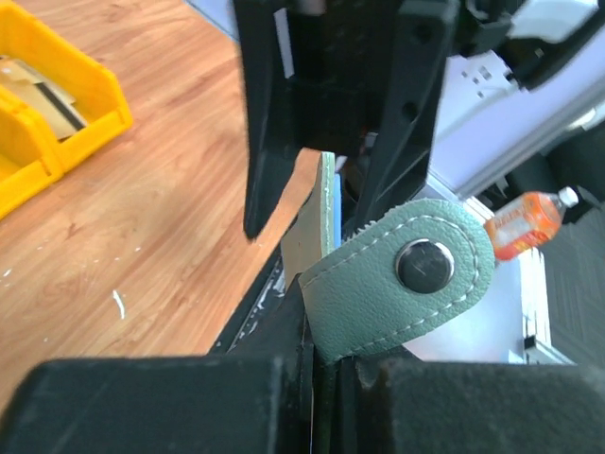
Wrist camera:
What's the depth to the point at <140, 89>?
0.627 m
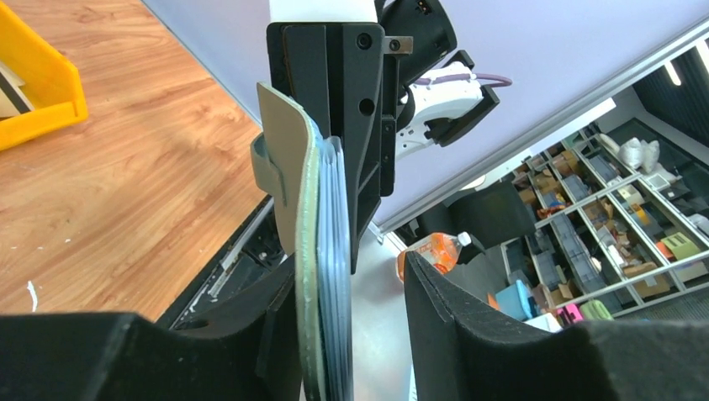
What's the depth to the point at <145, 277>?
0.466 m
